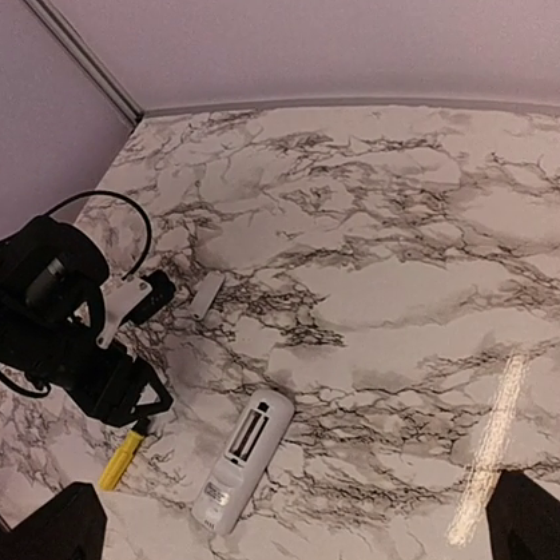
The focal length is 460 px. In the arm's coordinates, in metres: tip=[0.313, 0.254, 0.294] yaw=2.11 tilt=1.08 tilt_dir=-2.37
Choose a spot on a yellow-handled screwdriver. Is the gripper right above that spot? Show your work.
Yellow-handled screwdriver: at (115, 468)
Going straight down, the gripper lands at: (433, 523)
Offset right in the image ≈ -0.323 m
Offset up in the image ≈ 0.060 m
Image right, in the arm's axes = (cos(yaw), sin(yaw)) = (cos(2.11), sin(2.11)) = (-0.513, 0.858)
Image up, in the arm's axes = (-sin(yaw), cos(yaw)) = (-0.858, -0.513)
Move = offset right × image right + offset up × image up = -0.323 × (-0.513, 0.858) + 0.060 × (-0.858, -0.513) = (0.114, -0.308) m
New position = tip + move = (0.313, 0.254) + (0.114, -0.308) = (0.427, -0.054) m
Distance to move = √(0.114² + (-0.308)²) = 0.328 m
Lined up (within 0.02 m)? 0.328 ≥ 0.02, so no
